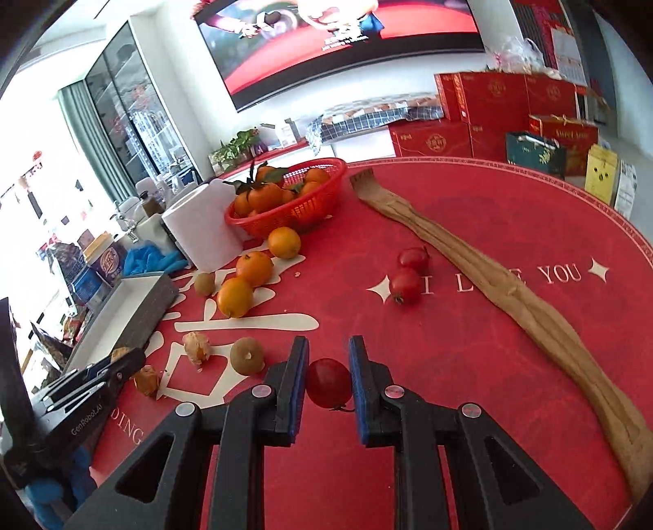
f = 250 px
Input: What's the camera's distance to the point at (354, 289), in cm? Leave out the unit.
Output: 20.3
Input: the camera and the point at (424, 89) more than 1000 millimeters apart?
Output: yes
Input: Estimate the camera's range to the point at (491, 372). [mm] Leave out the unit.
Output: 114
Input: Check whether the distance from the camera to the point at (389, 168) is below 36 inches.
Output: yes
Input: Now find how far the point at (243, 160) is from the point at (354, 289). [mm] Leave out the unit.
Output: 1998
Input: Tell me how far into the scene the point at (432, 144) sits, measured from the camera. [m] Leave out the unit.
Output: 1.104
